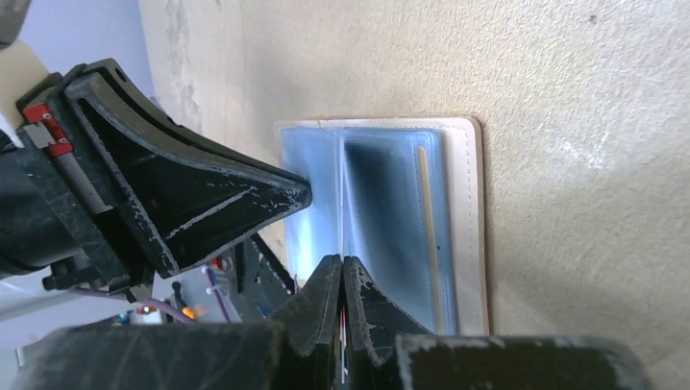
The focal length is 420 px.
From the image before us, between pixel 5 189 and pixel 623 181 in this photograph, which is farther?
pixel 5 189

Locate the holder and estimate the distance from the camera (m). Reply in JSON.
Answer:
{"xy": [468, 218], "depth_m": 0.143}

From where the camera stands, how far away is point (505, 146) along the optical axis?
0.415ft

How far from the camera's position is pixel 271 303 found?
14.19 inches

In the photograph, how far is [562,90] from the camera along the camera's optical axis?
0.107 meters

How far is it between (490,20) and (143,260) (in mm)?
182

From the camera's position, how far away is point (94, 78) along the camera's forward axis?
0.168 m

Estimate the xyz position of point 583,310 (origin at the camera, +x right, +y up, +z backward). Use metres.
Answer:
(0.068, -0.033, -0.117)

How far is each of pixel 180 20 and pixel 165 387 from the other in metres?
0.444

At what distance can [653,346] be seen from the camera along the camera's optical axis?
103 millimetres

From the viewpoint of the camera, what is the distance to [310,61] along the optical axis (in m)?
0.213

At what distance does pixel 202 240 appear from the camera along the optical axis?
21.9cm

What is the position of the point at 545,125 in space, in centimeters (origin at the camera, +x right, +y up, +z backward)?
(5.5, 1.9, -11.4)

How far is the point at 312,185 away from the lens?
0.233m

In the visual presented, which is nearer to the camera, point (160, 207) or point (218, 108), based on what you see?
point (160, 207)

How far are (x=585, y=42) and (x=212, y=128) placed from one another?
0.350 metres

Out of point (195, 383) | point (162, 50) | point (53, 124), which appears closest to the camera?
point (195, 383)

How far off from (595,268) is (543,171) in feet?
0.097
